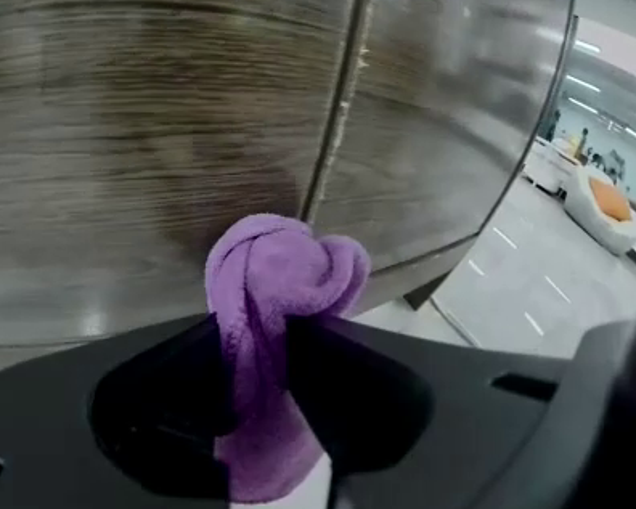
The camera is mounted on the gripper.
closer one (the bunched purple cloth at (280, 281), pixel (461, 97)): The bunched purple cloth at (280, 281)
est. distance the bunched purple cloth at (280, 281) to pixel (148, 331): 2.0 inches
pixel (461, 97) → pixel (333, 331) length: 6.8 inches
range pixel (264, 233) to pixel (322, 285): 1.2 inches
pixel (350, 248) vs pixel (148, 331) nearer camera: Pixel (148, 331)
depth to pixel (322, 285): 3.9 inches
pixel (264, 233) observed depth: 3.9 inches
3D dist pixel (350, 248) to pixel (249, 336): 2.1 inches
